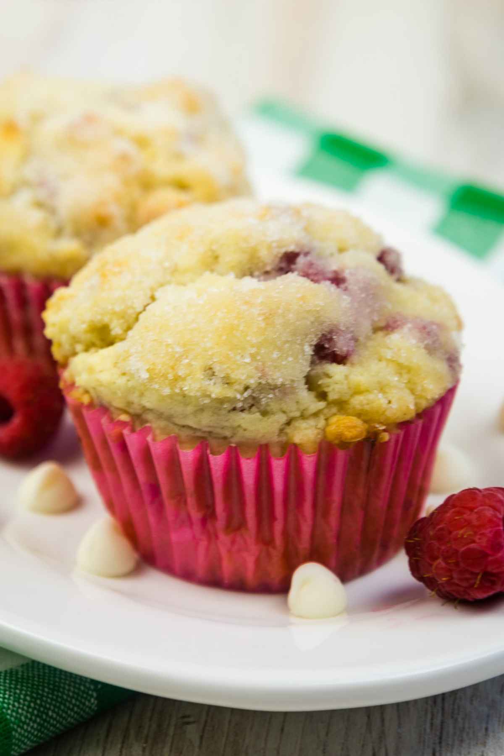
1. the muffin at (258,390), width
7.0 cm
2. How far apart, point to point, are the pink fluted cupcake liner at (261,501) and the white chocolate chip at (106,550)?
3.1 cm
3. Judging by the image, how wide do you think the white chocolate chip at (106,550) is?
1.0 cm
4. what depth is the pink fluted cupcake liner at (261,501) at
22.7 cm
